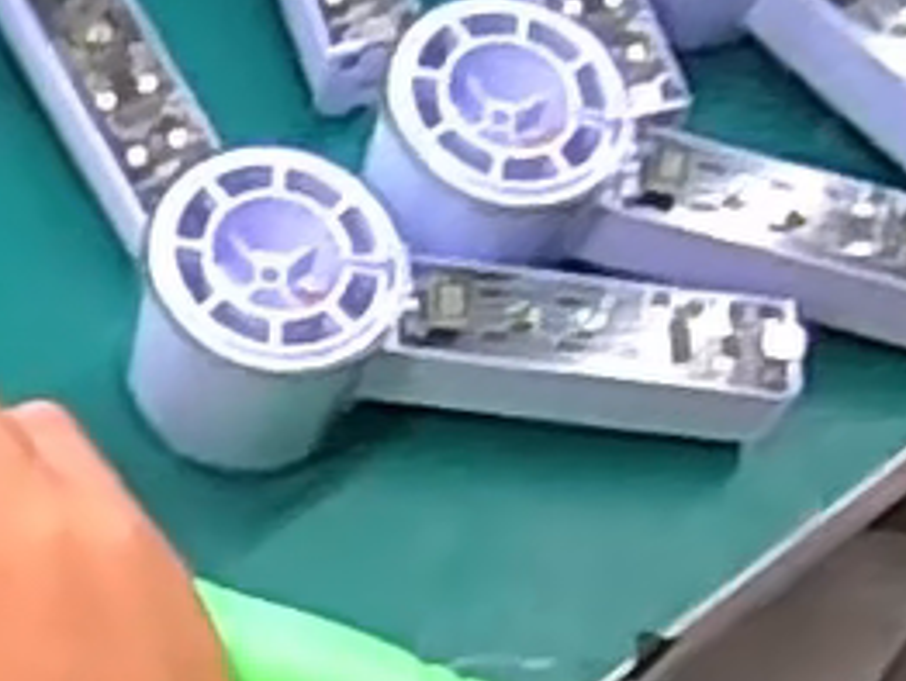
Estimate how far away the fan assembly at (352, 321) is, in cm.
49.5
